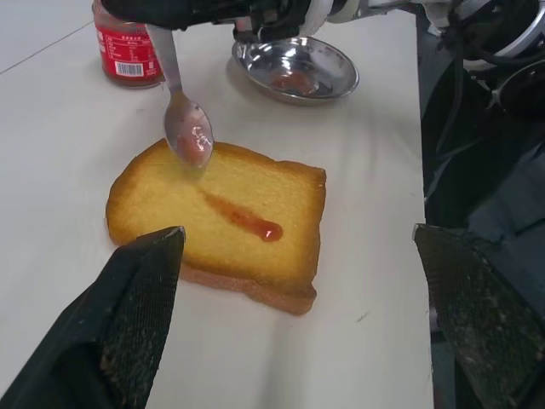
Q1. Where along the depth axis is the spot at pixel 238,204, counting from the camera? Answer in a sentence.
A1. The estimated depth of the spot at pixel 238,204 from the camera is 21.9 cm.

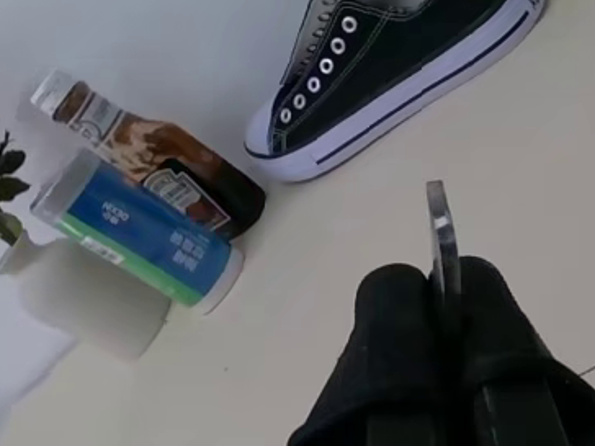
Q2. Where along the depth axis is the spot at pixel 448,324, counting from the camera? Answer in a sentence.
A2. The estimated depth of the spot at pixel 448,324 from the camera is 7.5 cm.

